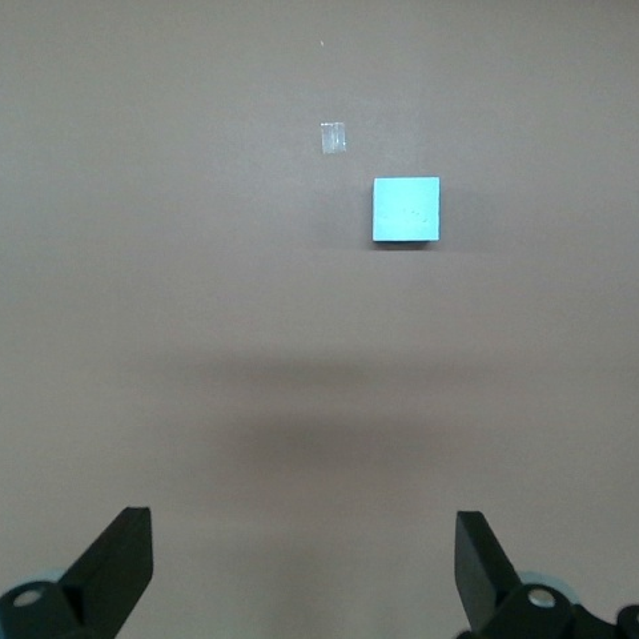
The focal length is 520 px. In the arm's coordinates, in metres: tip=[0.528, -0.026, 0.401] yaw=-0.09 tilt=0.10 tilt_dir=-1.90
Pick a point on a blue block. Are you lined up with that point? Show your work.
Blue block: at (406, 203)
Where the gripper would land: (337, 313)
Offset right in the picture: about 0.071 m
Offset up in the picture: about 0.115 m
Picture right, in the arm's axes = (cos(yaw), sin(yaw)) = (cos(-0.09), sin(-0.09)) = (0.996, -0.090)
Picture up, in the arm's axes = (-sin(yaw), cos(yaw)) = (0.090, 0.996)
Move = offset right * picture right + offset up * picture up = 0.071 * (0.996, -0.090) + 0.115 * (0.090, 0.996) = (0.081, 0.108) m
New position = tip + move = (0.528, -0.026) + (0.081, 0.108) = (0.609, 0.082) m
Distance to move = sqrt(0.081^2 + 0.108^2) = 0.135 m
Lined up (within 0.02 m)? 0.135 >= 0.02, so no
